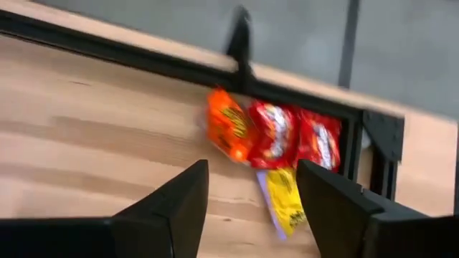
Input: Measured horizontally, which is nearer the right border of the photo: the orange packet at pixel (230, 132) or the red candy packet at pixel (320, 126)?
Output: The red candy packet.
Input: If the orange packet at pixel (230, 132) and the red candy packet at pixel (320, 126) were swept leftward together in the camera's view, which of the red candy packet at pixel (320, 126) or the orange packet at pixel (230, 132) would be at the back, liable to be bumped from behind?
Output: The red candy packet.
